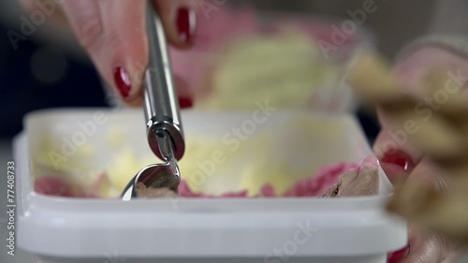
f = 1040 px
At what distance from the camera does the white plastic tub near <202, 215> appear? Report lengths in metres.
0.445 m
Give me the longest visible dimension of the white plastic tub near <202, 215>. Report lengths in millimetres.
165 mm
